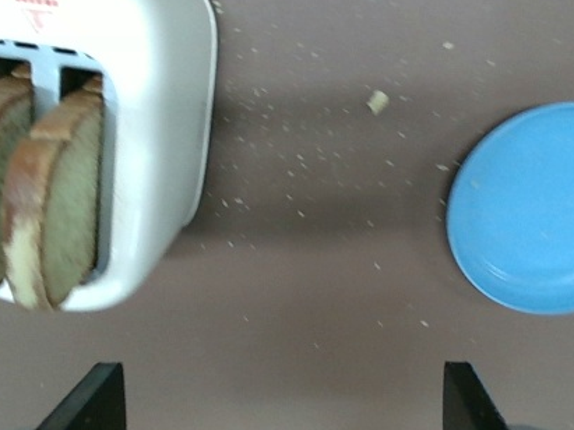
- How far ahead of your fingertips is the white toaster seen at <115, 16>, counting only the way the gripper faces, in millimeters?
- 141 mm from the fingertips.
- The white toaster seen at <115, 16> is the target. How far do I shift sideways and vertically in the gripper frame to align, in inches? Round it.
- Go 4 in to the left and 5 in up.
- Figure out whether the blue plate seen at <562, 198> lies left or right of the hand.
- Right, as far as I can tell.
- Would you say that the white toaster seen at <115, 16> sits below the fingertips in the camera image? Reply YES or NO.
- NO.
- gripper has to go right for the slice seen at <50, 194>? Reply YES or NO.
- NO
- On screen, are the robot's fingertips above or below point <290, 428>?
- In the image, the robot's fingertips are above point <290, 428>.
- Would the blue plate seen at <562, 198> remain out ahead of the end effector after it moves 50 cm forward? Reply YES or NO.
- NO
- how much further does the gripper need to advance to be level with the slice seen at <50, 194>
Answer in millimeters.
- 97 mm from the fingertips.
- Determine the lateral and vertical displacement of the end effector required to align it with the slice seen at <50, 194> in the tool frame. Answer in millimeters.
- In the tool frame, pointing the fingers straight at the slice seen at <50, 194> calls for a shift of 119 mm to the left and 42 mm up.
